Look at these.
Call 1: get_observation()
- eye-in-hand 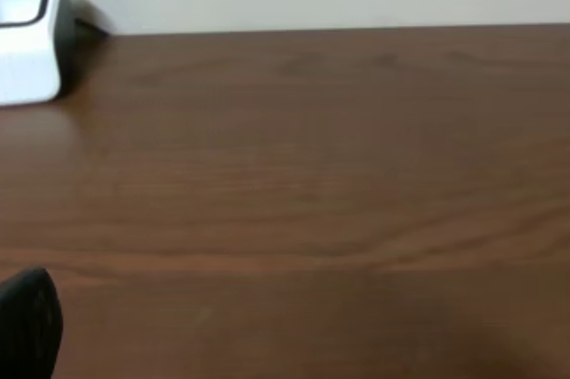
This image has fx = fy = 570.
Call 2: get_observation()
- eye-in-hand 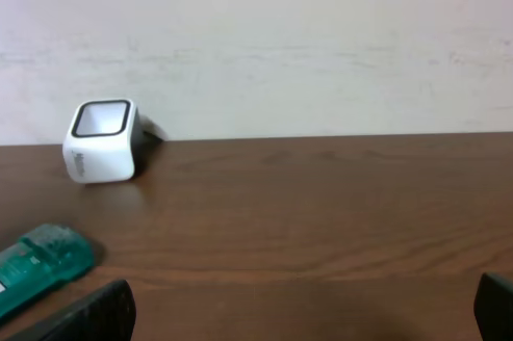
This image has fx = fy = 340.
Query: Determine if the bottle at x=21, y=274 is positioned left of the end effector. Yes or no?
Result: Yes.
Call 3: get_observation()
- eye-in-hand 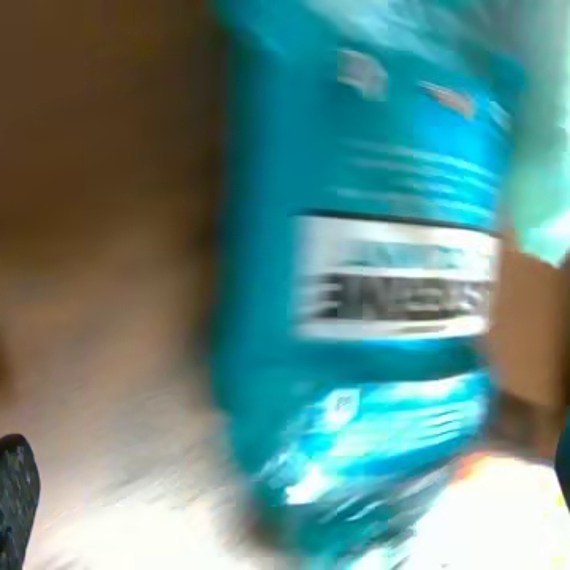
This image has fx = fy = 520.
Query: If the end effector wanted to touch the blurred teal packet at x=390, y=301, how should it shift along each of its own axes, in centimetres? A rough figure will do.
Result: Right 2 cm, up 2 cm and forward 3 cm.
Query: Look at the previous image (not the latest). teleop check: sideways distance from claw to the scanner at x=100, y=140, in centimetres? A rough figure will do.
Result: Left 27 cm.
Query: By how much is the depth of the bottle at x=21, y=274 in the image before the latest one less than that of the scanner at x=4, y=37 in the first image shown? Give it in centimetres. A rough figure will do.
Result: 16 cm.
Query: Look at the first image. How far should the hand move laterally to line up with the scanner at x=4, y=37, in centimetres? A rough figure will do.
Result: Left 26 cm.
